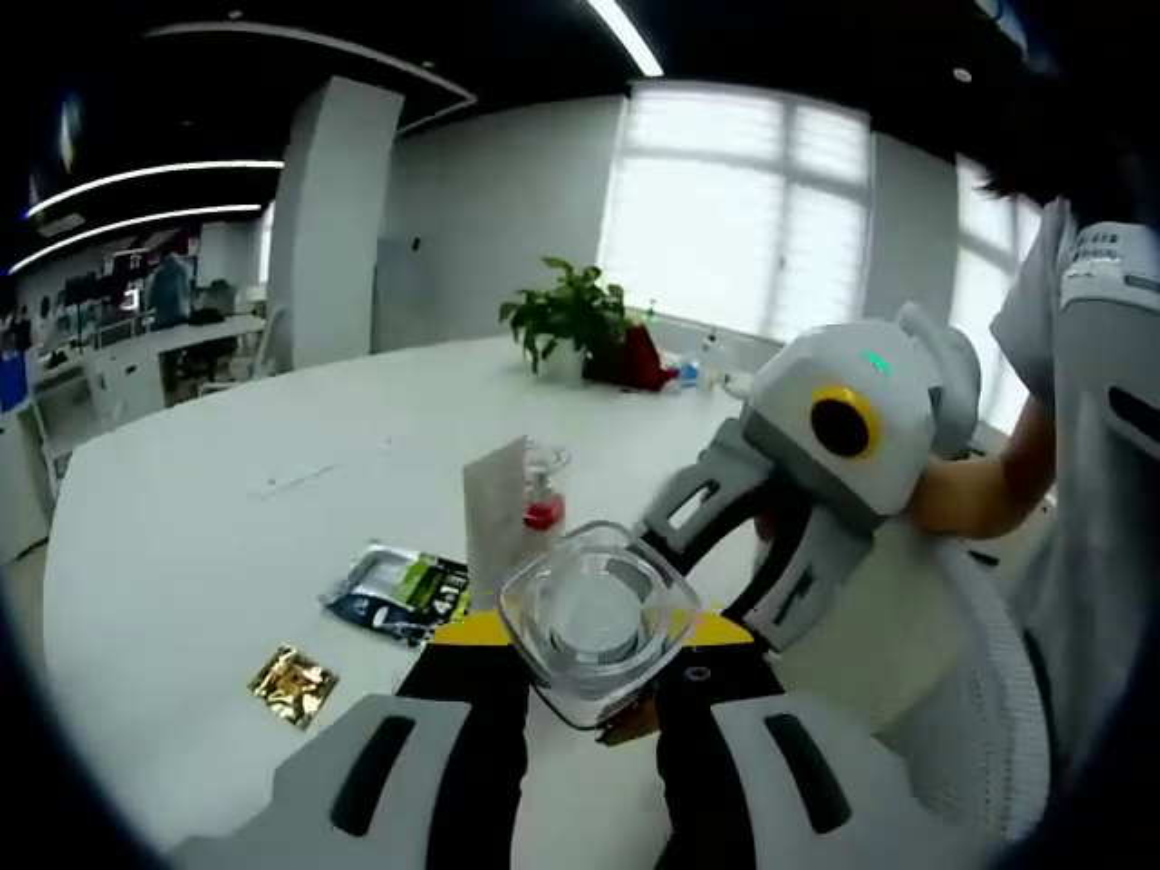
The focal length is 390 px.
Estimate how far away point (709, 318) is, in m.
2.286
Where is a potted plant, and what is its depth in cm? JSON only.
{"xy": [577, 316], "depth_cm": 98.6}
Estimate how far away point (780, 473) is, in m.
0.147
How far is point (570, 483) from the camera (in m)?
0.569
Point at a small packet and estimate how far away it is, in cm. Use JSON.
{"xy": [401, 593], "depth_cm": 31.0}
